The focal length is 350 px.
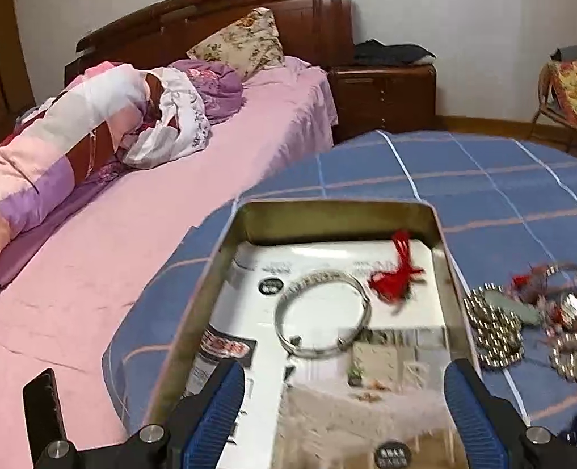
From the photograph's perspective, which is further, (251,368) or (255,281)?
(255,281)

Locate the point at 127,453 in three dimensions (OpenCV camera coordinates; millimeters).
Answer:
(-40, 49, 64)

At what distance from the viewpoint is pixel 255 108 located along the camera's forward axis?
4.100 ft

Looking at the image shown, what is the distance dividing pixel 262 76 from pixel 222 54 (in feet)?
0.893

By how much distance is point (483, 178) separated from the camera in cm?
33.6

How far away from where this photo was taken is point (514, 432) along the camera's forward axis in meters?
0.061

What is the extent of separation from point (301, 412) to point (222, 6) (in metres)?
2.103

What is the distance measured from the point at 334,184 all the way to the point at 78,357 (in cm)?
42.8

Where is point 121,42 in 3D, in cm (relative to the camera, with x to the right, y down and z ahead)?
(-115.7, -128.8, 189.1)

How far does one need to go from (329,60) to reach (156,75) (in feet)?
3.194

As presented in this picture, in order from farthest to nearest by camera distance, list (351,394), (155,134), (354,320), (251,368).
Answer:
(155,134) → (354,320) → (251,368) → (351,394)

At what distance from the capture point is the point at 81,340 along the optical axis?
448 millimetres

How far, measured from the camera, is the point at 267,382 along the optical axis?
18.9 cm

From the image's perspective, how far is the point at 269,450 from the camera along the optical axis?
154 millimetres

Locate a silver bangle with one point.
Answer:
[323, 315]

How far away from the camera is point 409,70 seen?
5.003 ft

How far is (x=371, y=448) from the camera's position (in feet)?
0.488

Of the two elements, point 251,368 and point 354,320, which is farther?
point 354,320
